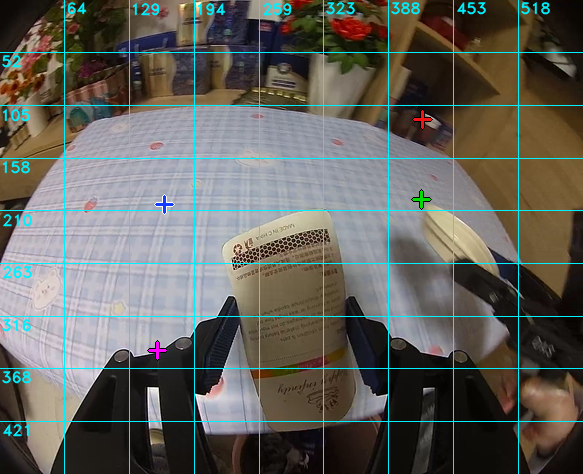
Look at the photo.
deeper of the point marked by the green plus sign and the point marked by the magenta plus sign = the point marked by the green plus sign
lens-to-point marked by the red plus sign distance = 56 cm
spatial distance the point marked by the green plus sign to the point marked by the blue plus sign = 44 cm
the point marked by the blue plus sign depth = 26 cm
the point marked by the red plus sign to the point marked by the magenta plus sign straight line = 85 cm
